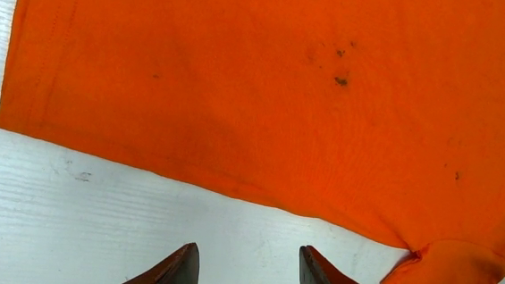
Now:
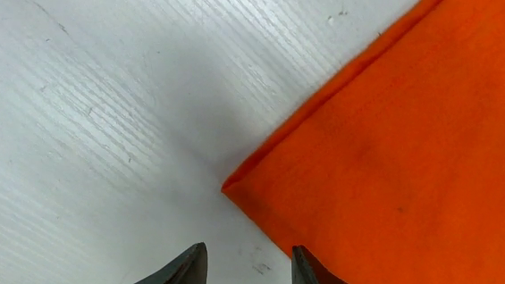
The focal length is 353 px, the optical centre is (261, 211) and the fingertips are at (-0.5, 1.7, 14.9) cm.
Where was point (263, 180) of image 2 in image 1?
[25, 102]
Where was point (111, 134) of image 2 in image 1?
out of view
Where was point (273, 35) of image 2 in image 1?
out of view
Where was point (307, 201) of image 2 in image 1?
[75, 104]
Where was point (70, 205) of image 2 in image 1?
out of view
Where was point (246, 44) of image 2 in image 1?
out of view
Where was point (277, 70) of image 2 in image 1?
out of view
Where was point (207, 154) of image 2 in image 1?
out of view
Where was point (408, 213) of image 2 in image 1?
[165, 76]
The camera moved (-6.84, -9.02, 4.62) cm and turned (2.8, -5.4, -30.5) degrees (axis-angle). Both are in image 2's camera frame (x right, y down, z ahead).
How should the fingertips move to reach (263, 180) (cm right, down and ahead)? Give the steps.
In image 1: (25, 102)
Lens distortion: small
Corrected for the turn = (25, 102) rotated by (-2.8, 5.4, 30.5) degrees = (149, 35)
Shift in y = 35 - 180 = -145 px
Pixels from centre = 35 - 211 = -176 px
Depth = (focal length * move down - pixels from centre * move ahead) / shift = (353 * (-9.02) - (-176) * 4.62) / (-145) = (-3184.06 - (-813.12)) / (-145) = -2370.94 / (-145) = 16.4 cm
Right of the camera = (x - centre x) * depth / focal length = (263 - 261) * 16.4 / 353 = 0.1 cm
Down from the camera = (y - centre y) * depth / focal length = (180 - 211) * 16.4 / 353 = -1.4 cm
Offset = (right, down, depth) - fingertips = (0.1, -1.4, 16.4) - (-0.5, 1.7, 14.9) = (0.6, -3.1, 1.5) cm
Between the fingers? no
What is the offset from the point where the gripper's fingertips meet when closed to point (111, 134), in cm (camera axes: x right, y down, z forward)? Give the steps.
In image 1: out of view, so can't triangulate
Depth by eye ≈ 14.6 cm
Right of the camera = (x - centre x) * depth / focal length = (111 - 261) * 14.6 / 353 = -6.2 cm
Down from the camera = (y - centre y) * depth / focal length = (134 - 211) * 14.6 / 353 = -3.2 cm
Offset = (right, down, depth) - fingertips = (-6.2, -3.2, 14.6) - (-0.5, 1.7, 14.9) = (-5.7, -4.9, -0.3) cm
Between the fingers? no
